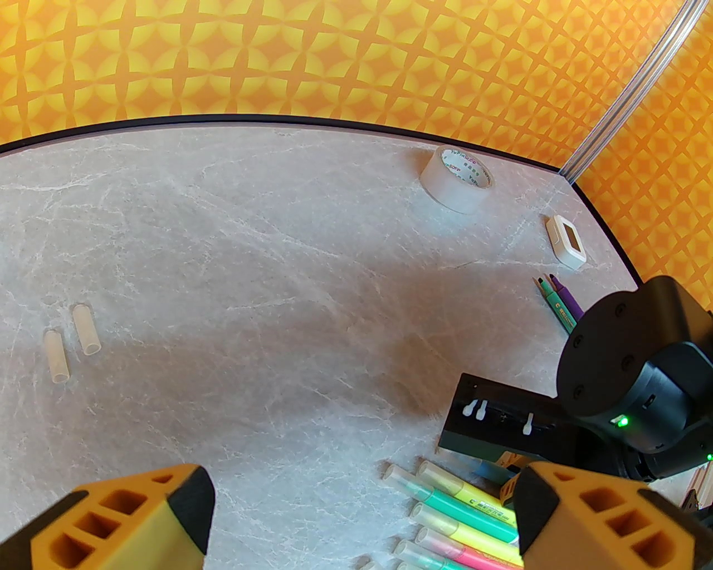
1. Looking from the bottom of the picture upward, is the tape roll seen later than the whitish translucent pen cap at (424,515)?
yes
2. Which fits the blank to make this true, farther from or closer to: 'the tape roll is ___ the camera than the whitish translucent pen cap at (424,515)'?
farther from
3. If both were the same real size, which would look smaller in the photo: the tape roll or the whitish translucent pen cap at (424,515)?
the tape roll
4. With y pointing up, when moving the mouse from the tape roll to the whitish translucent pen cap at (424,515), is the vertical offset negative or positive?
negative
